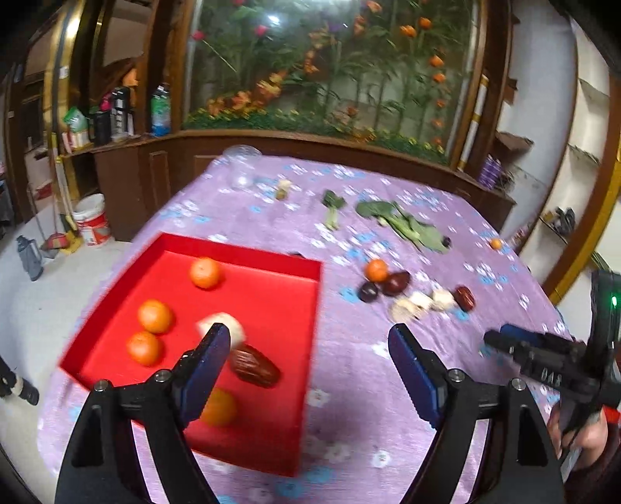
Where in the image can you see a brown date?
(254, 366)

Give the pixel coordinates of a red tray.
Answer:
(272, 256)

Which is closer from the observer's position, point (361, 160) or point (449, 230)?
point (449, 230)

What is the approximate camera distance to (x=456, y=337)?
0.262 metres

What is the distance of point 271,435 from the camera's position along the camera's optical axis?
156mm

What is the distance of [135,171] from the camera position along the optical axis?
1.087 meters

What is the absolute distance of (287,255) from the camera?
290mm

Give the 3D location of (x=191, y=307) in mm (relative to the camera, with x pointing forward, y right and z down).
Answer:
(245, -134, 52)

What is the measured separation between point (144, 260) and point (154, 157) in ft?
4.226

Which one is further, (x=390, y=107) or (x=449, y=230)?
(x=390, y=107)

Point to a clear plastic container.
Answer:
(243, 167)

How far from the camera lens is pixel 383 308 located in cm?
28.8

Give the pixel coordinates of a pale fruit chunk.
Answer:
[235, 329]

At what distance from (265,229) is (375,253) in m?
0.184

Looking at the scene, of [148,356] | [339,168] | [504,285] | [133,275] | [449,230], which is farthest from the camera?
[339,168]

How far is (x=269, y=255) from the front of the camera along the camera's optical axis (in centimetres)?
29.3

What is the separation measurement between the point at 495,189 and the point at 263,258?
178.7cm

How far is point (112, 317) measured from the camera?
0.201 m

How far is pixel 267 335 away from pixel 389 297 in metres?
0.167

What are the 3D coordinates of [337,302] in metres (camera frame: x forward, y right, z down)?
(0.288, 0.033, 0.051)

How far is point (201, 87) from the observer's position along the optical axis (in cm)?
103.7
